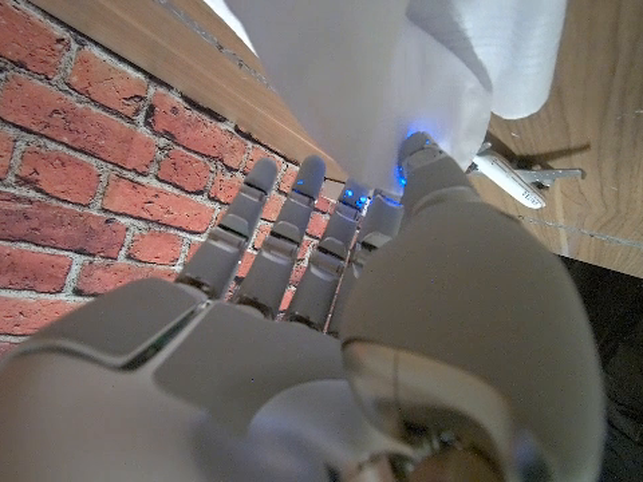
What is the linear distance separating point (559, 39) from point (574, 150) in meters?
0.11

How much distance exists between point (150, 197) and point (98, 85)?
161mm

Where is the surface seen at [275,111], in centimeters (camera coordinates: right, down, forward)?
(-6.1, -15.8, 40.1)

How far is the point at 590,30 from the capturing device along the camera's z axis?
123 mm

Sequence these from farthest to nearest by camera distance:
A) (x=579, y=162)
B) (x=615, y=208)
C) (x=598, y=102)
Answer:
1. (x=615, y=208)
2. (x=579, y=162)
3. (x=598, y=102)

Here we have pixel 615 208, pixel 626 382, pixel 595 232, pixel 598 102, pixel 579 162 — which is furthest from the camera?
pixel 626 382

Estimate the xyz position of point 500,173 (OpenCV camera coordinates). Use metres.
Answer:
(0.148, -0.051, 0.248)

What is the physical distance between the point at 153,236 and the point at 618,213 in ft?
2.07

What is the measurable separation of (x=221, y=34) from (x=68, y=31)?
30.3cm

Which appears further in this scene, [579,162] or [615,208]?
[615,208]

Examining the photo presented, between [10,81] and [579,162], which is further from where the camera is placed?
[10,81]

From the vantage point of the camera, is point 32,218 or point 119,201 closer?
point 32,218

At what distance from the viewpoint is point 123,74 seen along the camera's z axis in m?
0.45

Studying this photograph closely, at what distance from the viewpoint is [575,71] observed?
14.6cm

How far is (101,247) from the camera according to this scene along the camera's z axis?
482mm

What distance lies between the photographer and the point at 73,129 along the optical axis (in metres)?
0.42

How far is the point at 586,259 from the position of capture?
492mm

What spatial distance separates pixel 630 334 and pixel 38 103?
1.52 m

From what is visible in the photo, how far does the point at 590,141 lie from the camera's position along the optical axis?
0.19 m

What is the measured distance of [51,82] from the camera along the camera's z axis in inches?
15.67

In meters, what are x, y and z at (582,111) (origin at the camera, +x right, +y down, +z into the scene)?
(0.148, -0.067, 0.170)

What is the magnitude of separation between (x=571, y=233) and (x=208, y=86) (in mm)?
518

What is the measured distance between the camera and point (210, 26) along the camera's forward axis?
246mm
